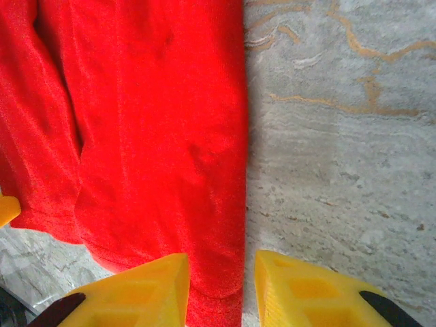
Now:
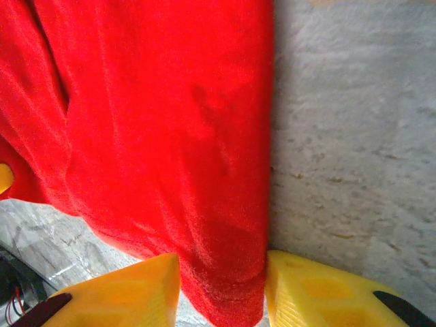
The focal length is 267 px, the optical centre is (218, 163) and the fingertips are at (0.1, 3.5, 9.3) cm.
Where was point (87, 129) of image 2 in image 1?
[98, 169]
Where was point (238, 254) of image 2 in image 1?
[221, 275]
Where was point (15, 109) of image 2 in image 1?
[30, 145]
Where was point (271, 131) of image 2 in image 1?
[246, 181]
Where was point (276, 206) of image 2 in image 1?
[250, 237]
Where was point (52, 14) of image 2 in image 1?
[77, 77]
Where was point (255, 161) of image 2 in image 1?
[234, 202]
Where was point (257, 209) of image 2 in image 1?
[237, 239]
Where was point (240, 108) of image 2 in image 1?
[225, 163]
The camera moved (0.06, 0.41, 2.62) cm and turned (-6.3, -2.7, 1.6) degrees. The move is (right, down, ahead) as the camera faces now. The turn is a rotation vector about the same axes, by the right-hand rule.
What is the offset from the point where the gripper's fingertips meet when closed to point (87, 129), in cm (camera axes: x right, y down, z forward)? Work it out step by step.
Same point in image 1: (98, 169)
Lens distortion: small
With the camera's turn undone = (98, 169) rotated by (6.3, 2.7, -1.6) degrees = (112, 143)
Parallax in x = 112 - 87 = 25 px
Pixels from centre = 112 - 218 = -106 px
Depth = (focal length * move right - pixels from centre * move ahead) / parallax = (267 * 0.06 - (-106) * 2.62) / 25 = (16.02 - (-277.72)) / 25 = 293.74 / 25 = 11.7 cm
Right of the camera = (x - centre x) * depth / focal length = (87 - 218) * 11.7 / 267 = -5.7 cm
Down from the camera = (y - centre y) * depth / focal length = (129 - 163) * 11.7 / 267 = -1.5 cm
Offset = (right, down, depth) - fingertips = (-5.7, -1.5, 11.7) - (0.1, 3.5, 9.3) = (-5.8, -5.0, 2.4) cm
Would the fingertips close on that exact spot? no
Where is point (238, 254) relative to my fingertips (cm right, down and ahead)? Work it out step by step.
Same point in image 1: (221, 275)
Lens distortion: small
With the camera's turn undone = (221, 275) rotated by (6.3, 2.7, -1.6) degrees = (236, 242)
Parallax in y = 242 - 254 = -12 px
Pixels from centre = 242 - 163 = 79 px
Depth = (focal length * move down - pixels from centre * move ahead) / parallax = (267 * 0.41 - 79 * 2.62) / (-12) = (109.47 - 206.98) / (-12) = -97.51 / (-12) = 8.1 cm
Right of the camera = (x - centre x) * depth / focal length = (238 - 218) * 8.1 / 267 = 0.6 cm
Down from the camera = (y - centre y) * depth / focal length = (254 - 163) * 8.1 / 267 = 2.8 cm
Offset = (right, down, depth) - fingertips = (0.6, 2.8, 8.1) - (0.1, 3.5, 9.3) = (0.5, -0.7, -1.2) cm
Would the fingertips close on that exact spot? maybe
